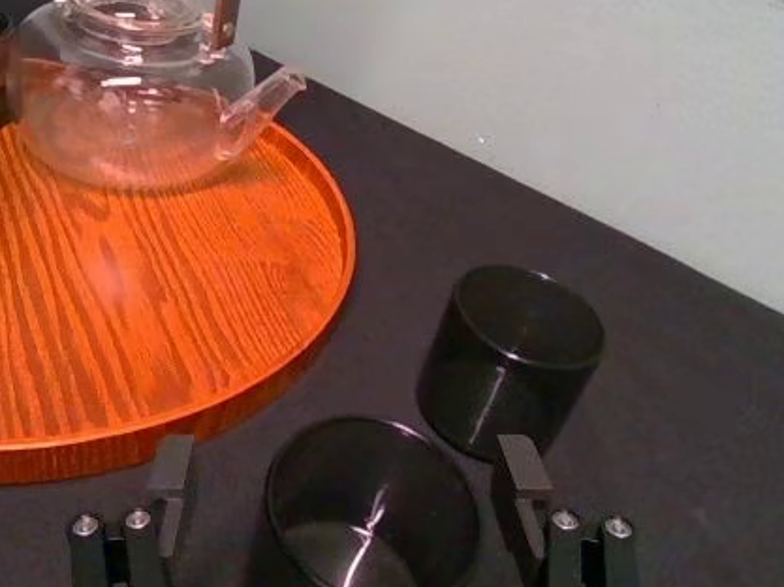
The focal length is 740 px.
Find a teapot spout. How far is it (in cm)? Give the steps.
Pixel: (254, 110)
Edge pixels: (218, 147), (294, 68)
Span in the image = sqrt((294 - 218)^2 + (147 - 68)^2) = 110 px
Physical span ≈ 6.2 cm
Depth = focal length * physical span / span in the image = 740 * 6.2 / 110 = 41.7 cm
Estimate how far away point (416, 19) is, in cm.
55.4
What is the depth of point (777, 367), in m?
0.407
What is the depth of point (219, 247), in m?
0.394
